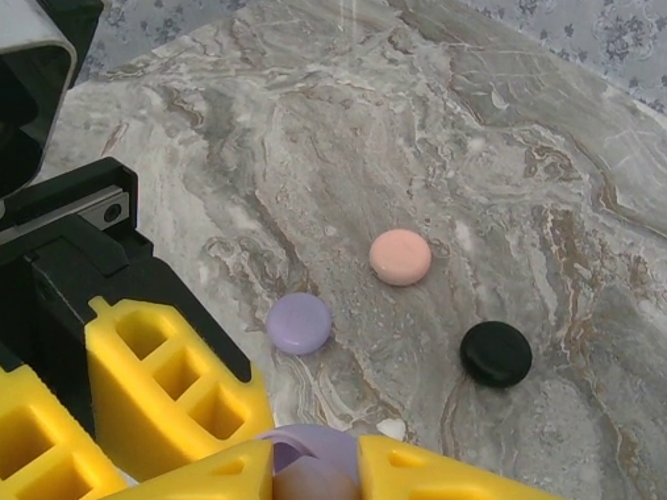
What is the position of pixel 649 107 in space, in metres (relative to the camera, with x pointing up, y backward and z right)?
(0.143, -0.531, 0.318)

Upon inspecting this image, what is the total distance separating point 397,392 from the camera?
36.9 cm

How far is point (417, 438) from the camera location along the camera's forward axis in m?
0.349

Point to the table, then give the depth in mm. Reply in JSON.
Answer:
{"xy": [572, 175], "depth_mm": 477}

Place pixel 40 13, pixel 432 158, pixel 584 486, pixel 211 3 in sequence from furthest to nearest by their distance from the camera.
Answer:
pixel 211 3 → pixel 432 158 → pixel 584 486 → pixel 40 13

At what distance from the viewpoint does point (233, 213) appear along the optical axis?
47.0 centimetres

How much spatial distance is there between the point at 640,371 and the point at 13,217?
1.307 feet

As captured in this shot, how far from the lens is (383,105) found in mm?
544

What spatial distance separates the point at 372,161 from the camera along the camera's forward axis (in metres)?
0.499

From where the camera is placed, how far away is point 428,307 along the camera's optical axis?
40.7 centimetres

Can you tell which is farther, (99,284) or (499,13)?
(499,13)

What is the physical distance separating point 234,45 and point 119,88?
14.6 cm

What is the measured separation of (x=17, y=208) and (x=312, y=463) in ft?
0.303

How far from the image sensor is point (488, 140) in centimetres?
50.8

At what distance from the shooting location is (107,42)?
0.650 meters

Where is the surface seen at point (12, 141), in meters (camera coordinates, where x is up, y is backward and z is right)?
(0.017, -0.080, -0.051)

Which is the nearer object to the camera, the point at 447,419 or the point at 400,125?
the point at 447,419

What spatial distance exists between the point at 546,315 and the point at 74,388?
1.171 feet
